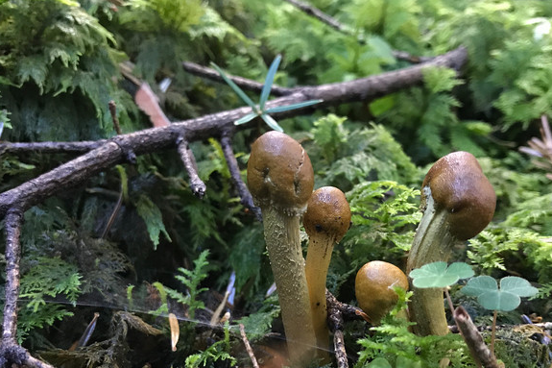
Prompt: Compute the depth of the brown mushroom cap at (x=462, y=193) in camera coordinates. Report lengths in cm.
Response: 14.3 cm

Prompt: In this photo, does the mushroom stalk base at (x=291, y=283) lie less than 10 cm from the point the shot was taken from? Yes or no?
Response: No

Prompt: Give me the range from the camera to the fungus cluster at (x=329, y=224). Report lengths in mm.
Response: 156 mm

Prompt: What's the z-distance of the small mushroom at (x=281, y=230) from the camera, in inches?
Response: 6.2 in

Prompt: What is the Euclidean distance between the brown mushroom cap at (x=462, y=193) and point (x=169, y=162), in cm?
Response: 11.0 cm

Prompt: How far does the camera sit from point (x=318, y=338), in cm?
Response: 17.4 cm

